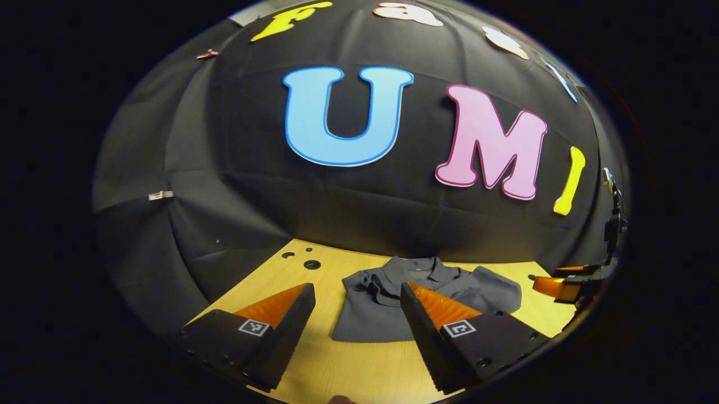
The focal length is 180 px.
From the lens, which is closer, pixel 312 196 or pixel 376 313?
pixel 376 313

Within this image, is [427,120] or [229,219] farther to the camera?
[229,219]

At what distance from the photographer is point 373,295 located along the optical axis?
1.246 ft

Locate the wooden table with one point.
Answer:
(359,370)

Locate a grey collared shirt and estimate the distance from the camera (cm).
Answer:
(387, 306), 34.8 cm

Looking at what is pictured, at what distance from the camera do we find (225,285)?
19.96 inches

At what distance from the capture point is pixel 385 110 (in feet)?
1.152

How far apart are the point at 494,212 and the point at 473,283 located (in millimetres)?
241

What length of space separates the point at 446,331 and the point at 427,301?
4.8cm

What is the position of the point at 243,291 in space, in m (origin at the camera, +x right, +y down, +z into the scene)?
(-0.272, 0.228, 0.315)

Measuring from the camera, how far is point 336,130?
15.23 inches

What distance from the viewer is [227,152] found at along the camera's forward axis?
0.451 metres

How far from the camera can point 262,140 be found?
1.388 feet

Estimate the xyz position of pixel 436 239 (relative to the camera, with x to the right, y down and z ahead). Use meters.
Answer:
(0.235, 0.115, 0.500)

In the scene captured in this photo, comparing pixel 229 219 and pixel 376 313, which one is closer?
pixel 376 313

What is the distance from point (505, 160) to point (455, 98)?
21.8 cm

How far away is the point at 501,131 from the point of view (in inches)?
12.06

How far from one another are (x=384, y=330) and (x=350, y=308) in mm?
93

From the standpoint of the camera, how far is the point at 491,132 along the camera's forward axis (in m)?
0.317
